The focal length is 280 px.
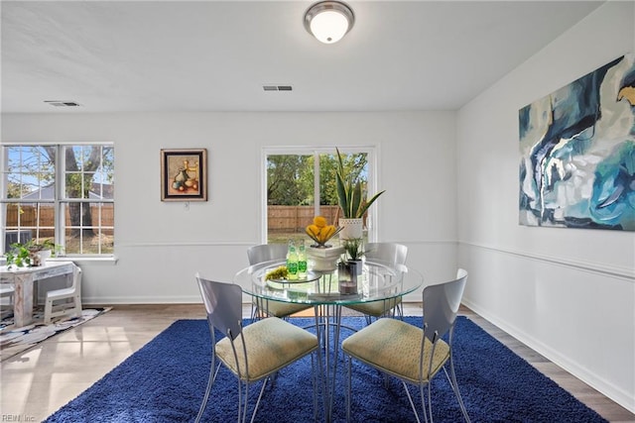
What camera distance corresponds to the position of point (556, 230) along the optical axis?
7.08ft

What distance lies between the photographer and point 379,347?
4.90ft

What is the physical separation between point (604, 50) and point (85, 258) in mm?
5381

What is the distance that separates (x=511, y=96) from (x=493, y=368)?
2335 millimetres

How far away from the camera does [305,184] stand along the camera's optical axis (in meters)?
3.72

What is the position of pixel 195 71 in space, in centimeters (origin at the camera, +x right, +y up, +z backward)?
(-108, 125, -254)

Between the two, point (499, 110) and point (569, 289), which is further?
point (499, 110)

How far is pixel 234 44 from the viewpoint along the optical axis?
2.11 meters

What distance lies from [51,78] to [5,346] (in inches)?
97.0

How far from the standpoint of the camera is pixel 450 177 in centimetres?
362

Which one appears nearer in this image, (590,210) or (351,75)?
(590,210)

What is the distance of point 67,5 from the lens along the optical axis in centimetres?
171

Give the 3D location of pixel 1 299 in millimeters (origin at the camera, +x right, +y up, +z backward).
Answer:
(-3554, -993, -3197)

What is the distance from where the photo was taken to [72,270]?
11.2 ft

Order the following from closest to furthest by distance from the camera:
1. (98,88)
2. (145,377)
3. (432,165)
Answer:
(145,377) → (98,88) → (432,165)

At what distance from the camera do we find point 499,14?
1.80 meters

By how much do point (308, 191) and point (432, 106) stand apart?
6.05 ft

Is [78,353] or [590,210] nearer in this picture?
[590,210]

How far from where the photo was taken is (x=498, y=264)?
2838 mm

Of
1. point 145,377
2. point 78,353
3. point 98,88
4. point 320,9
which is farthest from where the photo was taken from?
point 98,88

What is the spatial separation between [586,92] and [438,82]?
1.20 m

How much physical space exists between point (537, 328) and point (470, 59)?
229cm

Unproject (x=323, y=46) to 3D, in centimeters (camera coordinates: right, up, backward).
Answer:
(5, 124, -213)
